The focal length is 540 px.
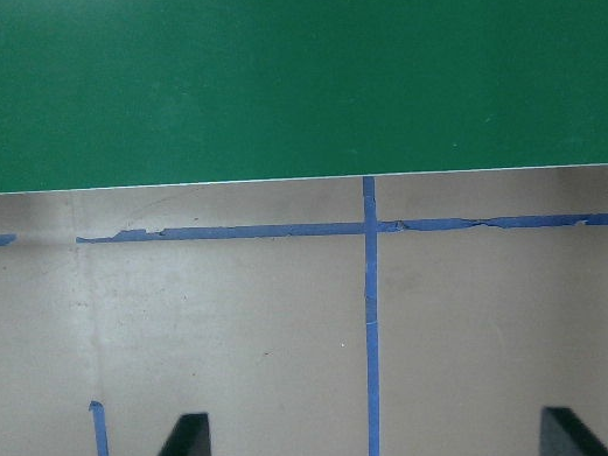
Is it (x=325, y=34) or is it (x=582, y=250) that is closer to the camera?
(x=325, y=34)

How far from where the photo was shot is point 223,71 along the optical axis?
374 mm

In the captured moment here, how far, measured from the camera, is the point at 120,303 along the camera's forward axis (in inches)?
18.78

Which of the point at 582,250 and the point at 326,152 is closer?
the point at 326,152

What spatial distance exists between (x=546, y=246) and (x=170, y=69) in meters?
0.330

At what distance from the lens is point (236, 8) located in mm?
369

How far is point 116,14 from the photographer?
37.3 centimetres

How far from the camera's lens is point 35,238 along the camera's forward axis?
0.471 metres

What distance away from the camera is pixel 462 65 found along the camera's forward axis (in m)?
0.365

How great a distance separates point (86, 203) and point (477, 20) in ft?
1.108

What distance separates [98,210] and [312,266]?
0.607 ft

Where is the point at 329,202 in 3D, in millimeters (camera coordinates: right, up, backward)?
(22, 22, -454)

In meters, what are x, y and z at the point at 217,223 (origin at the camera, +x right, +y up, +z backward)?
(-0.072, 0.004, -0.461)

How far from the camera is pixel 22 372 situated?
0.492 metres

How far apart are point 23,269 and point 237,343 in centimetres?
19.2

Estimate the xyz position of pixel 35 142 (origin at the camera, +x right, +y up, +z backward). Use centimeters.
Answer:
(-18.6, 5.9, -38.7)

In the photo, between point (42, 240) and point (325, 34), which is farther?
point (42, 240)

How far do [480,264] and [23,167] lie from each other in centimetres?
36.0

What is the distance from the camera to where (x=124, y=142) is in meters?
0.383

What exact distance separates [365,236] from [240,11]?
0.201m

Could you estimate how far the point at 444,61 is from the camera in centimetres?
36.5
